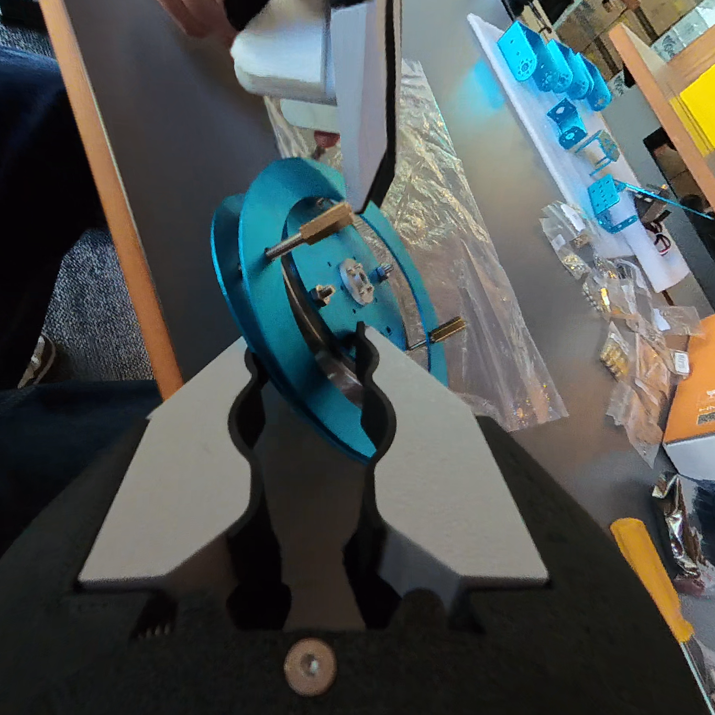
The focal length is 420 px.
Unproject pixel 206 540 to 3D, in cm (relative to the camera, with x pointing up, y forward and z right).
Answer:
(-2.9, 6.4, -2.5)

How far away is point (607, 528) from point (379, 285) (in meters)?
0.22

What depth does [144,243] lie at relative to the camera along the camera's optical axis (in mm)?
162

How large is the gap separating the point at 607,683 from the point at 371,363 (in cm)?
8.1

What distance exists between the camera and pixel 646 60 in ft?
4.09

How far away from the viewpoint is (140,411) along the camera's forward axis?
0.32m

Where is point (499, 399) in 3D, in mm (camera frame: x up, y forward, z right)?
(-26, 263, 83)

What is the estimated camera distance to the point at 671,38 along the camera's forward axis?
3488 mm

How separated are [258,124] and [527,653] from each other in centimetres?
25.1

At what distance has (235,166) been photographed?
20.8 cm

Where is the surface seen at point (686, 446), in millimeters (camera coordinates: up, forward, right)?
(-71, 356, 255)

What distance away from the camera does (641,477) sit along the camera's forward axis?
13.15 inches

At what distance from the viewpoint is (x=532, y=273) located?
35.7 cm

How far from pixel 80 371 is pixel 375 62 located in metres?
0.84

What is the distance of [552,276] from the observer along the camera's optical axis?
0.38m

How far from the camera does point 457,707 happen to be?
46mm

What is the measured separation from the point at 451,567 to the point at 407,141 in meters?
0.32

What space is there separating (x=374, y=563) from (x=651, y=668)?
0.127 feet
